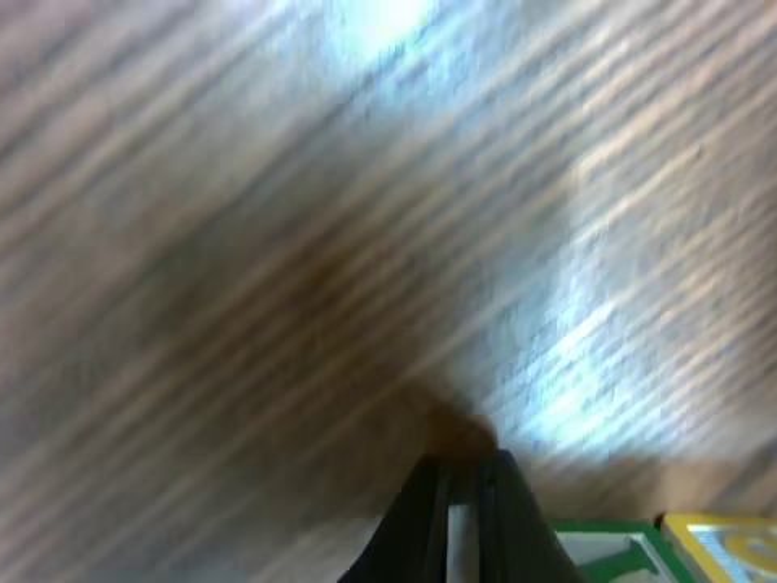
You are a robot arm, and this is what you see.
> If I'm looking through this camera, how far away is the green-edged block?
The depth of the green-edged block is 9.4 centimeters.
> The green-edged block sits on which side of the fingers, left or right?
To grasp the green-edged block, the jaws have to slide right.
> As seen by the hand camera, should the hand move up or down to line up on the green-edged block?
The gripper, to aim squarely at the green-edged block, must move in the image down.
